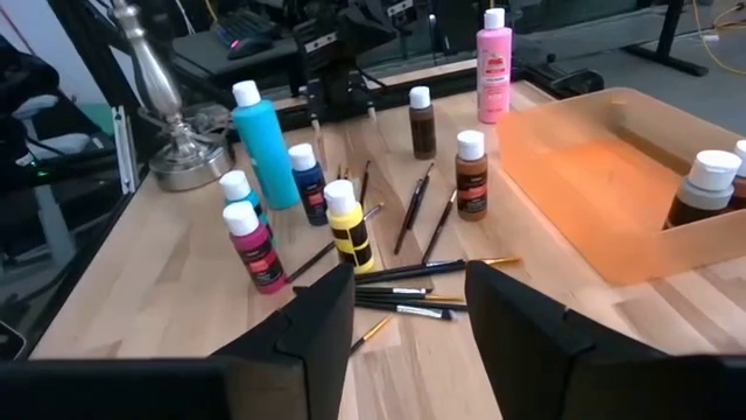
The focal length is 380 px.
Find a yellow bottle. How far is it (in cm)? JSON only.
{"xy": [343, 205], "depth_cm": 34.3}
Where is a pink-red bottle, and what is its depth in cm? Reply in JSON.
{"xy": [495, 35], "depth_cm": 53.5}
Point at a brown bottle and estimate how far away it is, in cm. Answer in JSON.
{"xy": [472, 165], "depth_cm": 38.9}
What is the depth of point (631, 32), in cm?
331.1
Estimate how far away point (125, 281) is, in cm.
43.8
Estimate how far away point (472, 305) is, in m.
0.10
